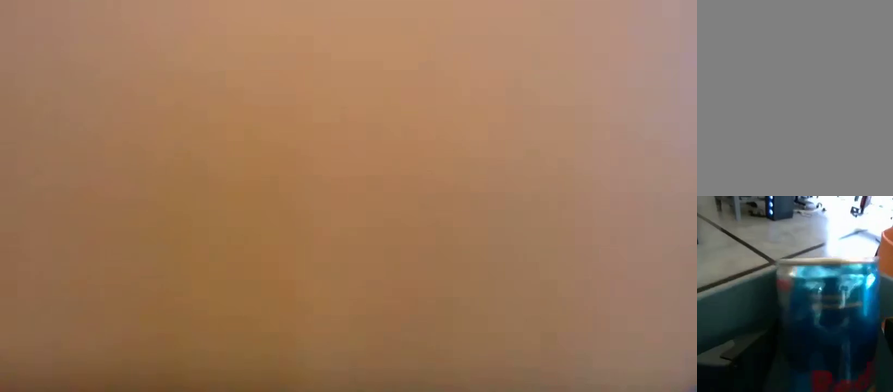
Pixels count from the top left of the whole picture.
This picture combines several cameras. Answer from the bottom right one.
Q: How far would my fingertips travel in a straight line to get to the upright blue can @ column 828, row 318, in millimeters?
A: 24 millimeters
